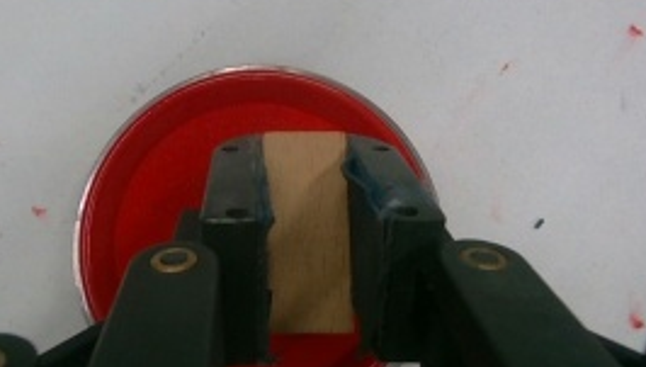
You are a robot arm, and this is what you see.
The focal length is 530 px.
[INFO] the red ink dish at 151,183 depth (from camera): 0.115 meters
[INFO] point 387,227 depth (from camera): 0.082 meters
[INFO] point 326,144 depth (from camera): 0.103 meters
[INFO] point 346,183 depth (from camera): 0.102 meters
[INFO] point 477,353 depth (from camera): 0.067 meters
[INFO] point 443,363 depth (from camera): 0.080 meters
